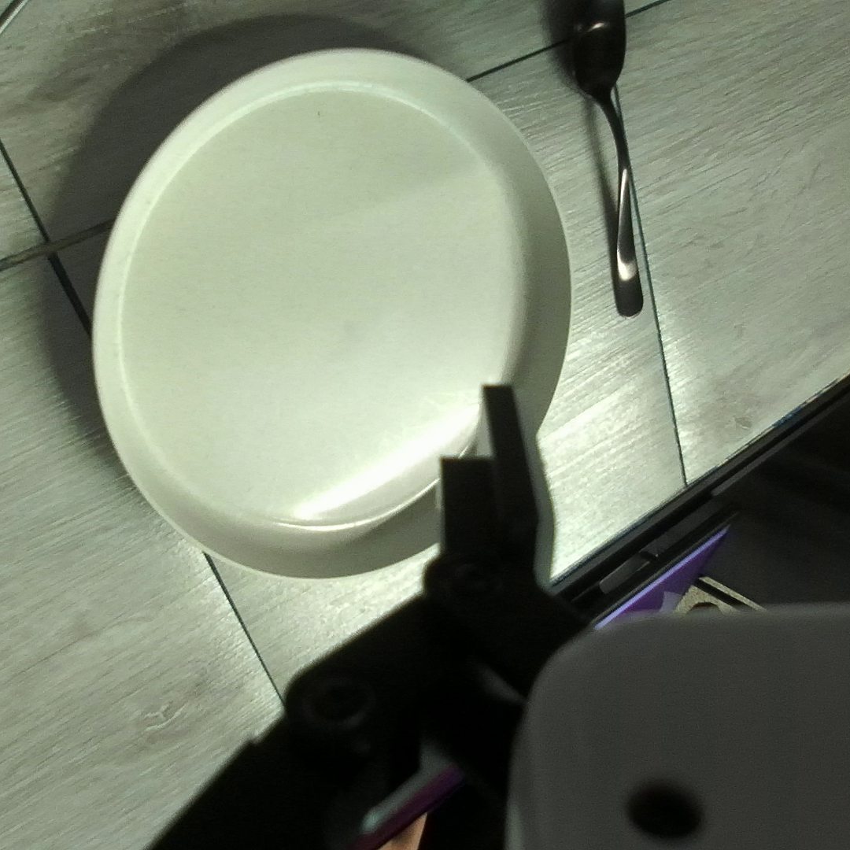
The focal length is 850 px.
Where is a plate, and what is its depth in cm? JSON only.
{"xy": [335, 279], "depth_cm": 41.2}
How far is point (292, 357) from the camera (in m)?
0.411
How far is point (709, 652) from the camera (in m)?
0.077
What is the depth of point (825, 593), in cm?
142.9
